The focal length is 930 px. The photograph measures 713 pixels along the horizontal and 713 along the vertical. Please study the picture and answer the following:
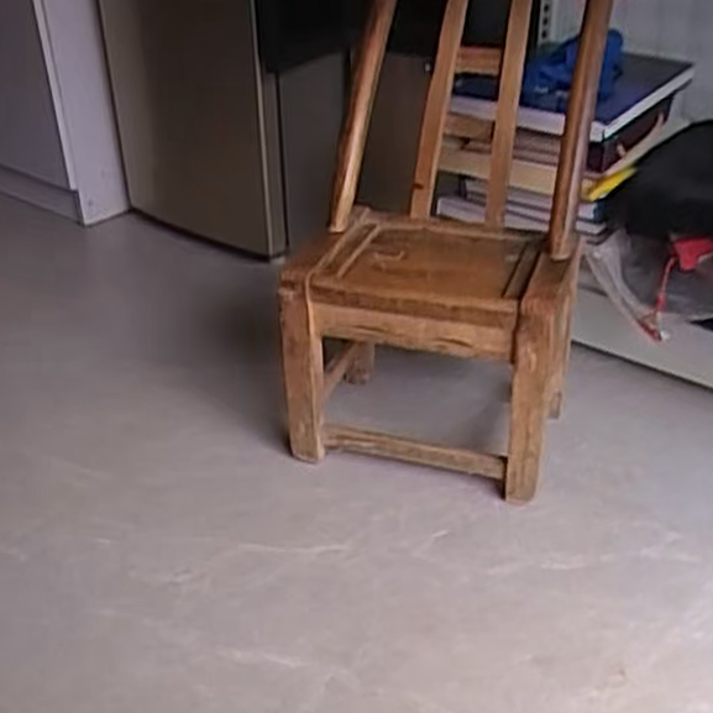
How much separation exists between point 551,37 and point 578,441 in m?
0.662

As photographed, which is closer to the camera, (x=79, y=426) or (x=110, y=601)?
(x=110, y=601)

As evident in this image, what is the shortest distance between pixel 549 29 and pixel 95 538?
1065 millimetres

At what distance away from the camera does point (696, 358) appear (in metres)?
1.540

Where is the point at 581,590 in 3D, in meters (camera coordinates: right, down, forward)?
(0.297, 0.309, 1.210)

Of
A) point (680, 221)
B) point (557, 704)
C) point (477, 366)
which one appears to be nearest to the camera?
point (557, 704)

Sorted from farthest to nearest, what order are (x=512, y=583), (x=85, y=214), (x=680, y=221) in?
1. (x=85, y=214)
2. (x=680, y=221)
3. (x=512, y=583)

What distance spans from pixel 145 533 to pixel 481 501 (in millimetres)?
495

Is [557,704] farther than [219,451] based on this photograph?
No

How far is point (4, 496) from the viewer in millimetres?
1470

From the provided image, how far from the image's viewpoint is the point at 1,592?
1.242 meters

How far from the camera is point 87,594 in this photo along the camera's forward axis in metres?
1.236

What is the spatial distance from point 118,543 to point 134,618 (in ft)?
0.479

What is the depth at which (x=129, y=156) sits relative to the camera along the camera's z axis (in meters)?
2.242

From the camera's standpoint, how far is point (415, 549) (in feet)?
4.238

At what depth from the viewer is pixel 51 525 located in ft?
4.391

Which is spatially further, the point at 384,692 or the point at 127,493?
the point at 127,493

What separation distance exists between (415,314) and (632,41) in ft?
2.503

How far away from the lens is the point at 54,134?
2.138 m

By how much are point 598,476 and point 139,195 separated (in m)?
1.408

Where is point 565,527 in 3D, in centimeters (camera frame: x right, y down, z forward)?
(29.8, 24.4, 131.1)

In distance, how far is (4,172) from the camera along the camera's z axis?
2385 millimetres

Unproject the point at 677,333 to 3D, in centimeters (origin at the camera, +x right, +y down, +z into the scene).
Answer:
(52.4, -3.7, 152.0)
